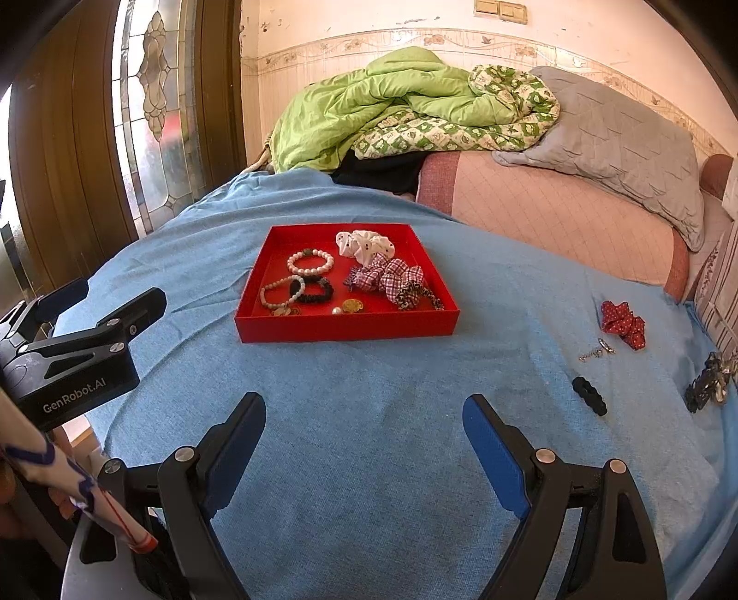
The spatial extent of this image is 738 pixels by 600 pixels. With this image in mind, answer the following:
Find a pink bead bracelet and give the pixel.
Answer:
[310, 262]

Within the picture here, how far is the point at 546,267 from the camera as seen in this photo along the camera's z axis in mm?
451

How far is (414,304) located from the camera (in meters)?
0.336

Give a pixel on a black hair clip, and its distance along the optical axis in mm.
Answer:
(589, 396), 205 mm

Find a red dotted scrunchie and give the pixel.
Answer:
(623, 323)

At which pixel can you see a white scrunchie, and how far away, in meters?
(367, 243), 0.382 meters

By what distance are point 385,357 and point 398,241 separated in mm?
266

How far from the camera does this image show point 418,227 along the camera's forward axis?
55.0 centimetres

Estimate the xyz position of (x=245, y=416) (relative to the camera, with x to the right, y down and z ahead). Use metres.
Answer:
(-0.042, 0.035, 0.090)

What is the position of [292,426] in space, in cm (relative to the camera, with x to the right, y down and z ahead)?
(-5.9, 8.8, 21.7)

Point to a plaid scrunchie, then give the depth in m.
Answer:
(388, 279), 0.331 m

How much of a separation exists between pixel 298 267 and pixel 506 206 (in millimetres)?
484

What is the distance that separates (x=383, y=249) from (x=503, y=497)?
379 mm

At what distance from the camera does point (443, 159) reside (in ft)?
1.952

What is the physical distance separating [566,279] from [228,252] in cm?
60.6

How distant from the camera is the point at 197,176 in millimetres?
907

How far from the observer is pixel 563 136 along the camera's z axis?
419mm

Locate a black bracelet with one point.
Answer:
(312, 292)

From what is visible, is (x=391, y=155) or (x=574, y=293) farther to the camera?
(x=391, y=155)

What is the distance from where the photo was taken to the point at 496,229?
1.934 feet

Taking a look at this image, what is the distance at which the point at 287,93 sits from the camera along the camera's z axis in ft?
2.889

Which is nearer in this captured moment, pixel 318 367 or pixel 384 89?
pixel 318 367

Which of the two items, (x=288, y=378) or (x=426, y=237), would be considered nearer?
(x=288, y=378)
